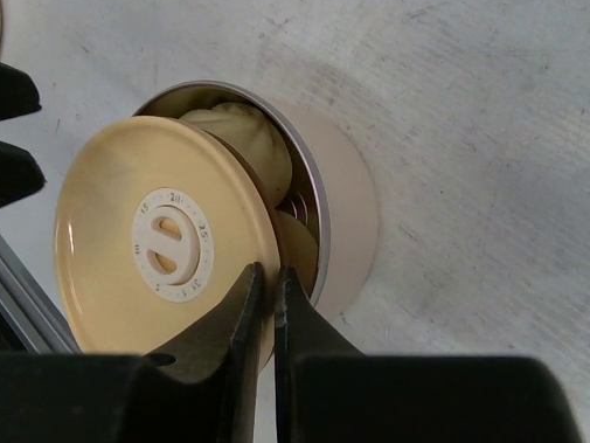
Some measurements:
**Which is nearer in depth, the spot at pixel <26, 193> or the spot at pixel <377, 336>?**
the spot at pixel <26, 193>

**Tell me how far into the scene the spot at pixel <543, 359> sits, measured from the camera.**
0.182 meters

**Tell me which of the spot at pixel <77, 130> and the spot at pixel <275, 244> sits nearer to the lens.**
the spot at pixel <275, 244>

**please estimate depth for the spot at pixel <589, 14>**
0.167 meters

**Give the depth of the spot at pixel <180, 394> relative to the camera.**
0.043 meters

**Please determine how far apart the spot at pixel <275, 244> and the spot at pixel <377, 336> are.**
0.095 meters

